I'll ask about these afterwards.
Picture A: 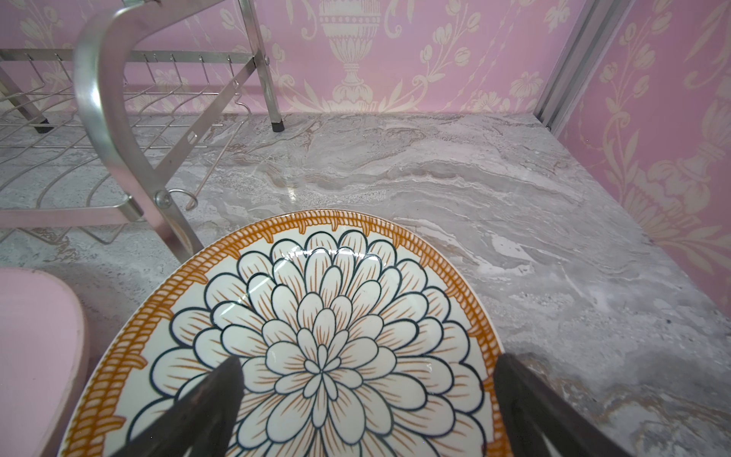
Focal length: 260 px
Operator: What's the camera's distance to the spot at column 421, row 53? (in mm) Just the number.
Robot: 374
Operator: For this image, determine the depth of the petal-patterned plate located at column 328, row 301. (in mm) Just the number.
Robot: 193
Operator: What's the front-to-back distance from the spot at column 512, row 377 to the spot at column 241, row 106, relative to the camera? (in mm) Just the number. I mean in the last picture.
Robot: 310
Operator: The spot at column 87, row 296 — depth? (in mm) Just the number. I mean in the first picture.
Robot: 194
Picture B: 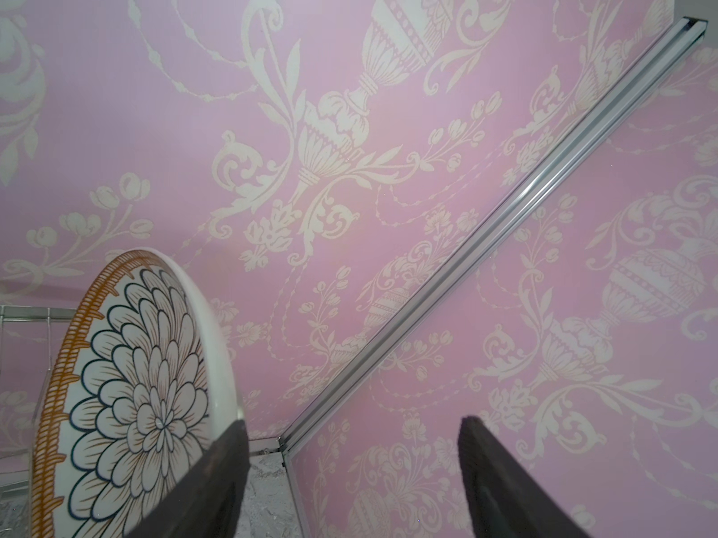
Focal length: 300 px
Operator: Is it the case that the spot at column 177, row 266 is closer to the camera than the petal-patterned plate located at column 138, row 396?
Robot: yes
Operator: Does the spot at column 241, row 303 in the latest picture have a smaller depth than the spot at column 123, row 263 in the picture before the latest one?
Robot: no
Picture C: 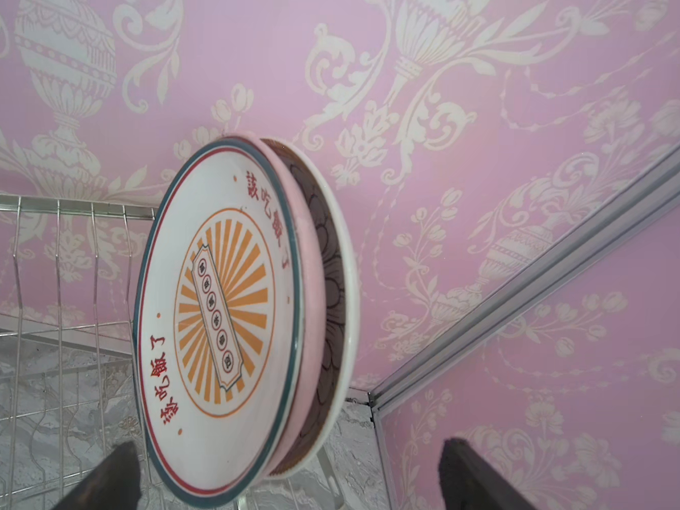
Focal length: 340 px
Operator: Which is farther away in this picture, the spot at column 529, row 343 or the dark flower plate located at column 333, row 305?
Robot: spot at column 529, row 343
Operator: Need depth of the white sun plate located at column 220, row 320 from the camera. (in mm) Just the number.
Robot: 212
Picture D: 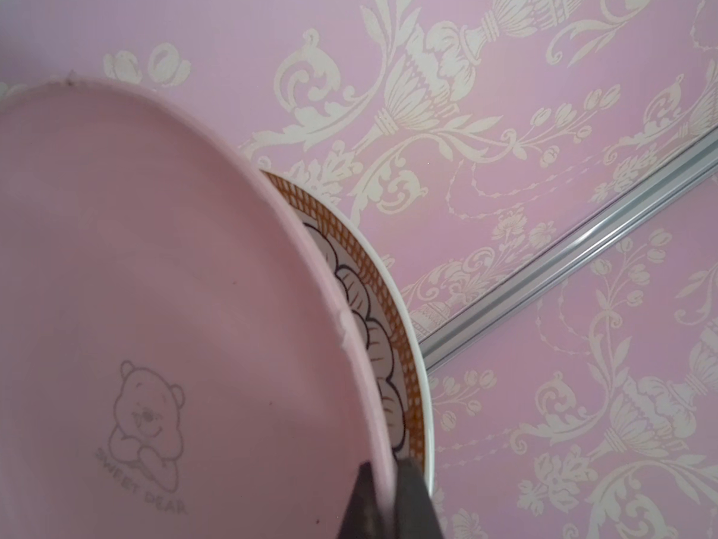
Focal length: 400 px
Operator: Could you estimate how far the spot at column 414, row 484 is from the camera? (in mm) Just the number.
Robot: 83
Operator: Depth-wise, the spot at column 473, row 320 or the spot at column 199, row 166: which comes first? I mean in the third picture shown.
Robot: spot at column 199, row 166
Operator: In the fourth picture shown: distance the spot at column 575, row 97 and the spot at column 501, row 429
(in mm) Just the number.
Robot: 373
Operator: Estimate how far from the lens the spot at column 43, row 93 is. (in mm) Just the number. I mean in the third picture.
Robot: 285
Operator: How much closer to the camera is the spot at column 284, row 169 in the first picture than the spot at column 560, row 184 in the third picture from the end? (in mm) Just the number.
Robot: 183
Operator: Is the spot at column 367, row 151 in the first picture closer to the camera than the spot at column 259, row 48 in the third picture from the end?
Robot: no
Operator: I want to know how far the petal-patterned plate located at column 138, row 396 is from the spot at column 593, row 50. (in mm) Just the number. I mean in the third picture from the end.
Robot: 594
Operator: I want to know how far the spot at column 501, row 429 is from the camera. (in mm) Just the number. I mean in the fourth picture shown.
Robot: 506
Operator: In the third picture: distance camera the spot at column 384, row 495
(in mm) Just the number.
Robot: 593
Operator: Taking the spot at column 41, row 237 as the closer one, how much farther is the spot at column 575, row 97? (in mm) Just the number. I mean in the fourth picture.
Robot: 224
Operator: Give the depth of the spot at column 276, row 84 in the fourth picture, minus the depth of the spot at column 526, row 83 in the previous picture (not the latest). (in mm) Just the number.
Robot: -86
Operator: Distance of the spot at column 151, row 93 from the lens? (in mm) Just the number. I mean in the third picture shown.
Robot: 303
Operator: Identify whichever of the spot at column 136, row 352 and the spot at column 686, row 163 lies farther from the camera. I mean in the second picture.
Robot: spot at column 686, row 163
